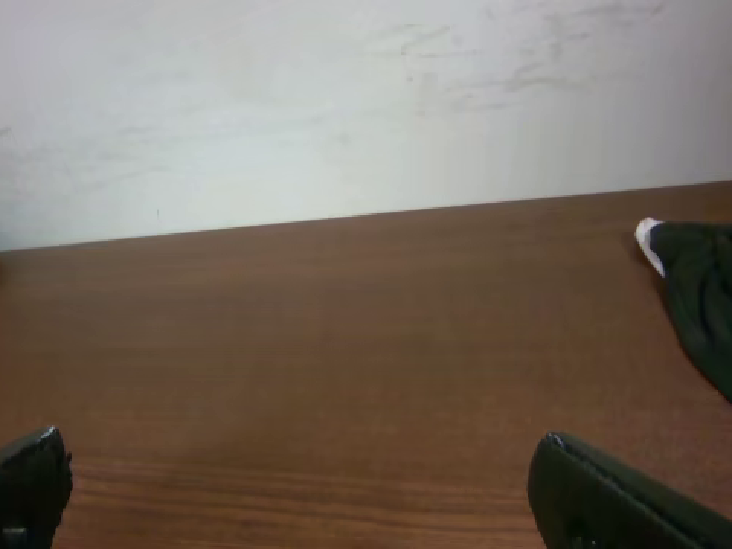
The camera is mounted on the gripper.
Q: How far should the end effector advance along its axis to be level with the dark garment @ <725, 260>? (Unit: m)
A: 0.276 meters
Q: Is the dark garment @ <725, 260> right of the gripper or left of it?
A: right
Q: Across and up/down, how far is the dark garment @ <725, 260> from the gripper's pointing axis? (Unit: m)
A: right: 0.324 meters; down: 0.075 meters
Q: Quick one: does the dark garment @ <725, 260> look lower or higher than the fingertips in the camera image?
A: higher
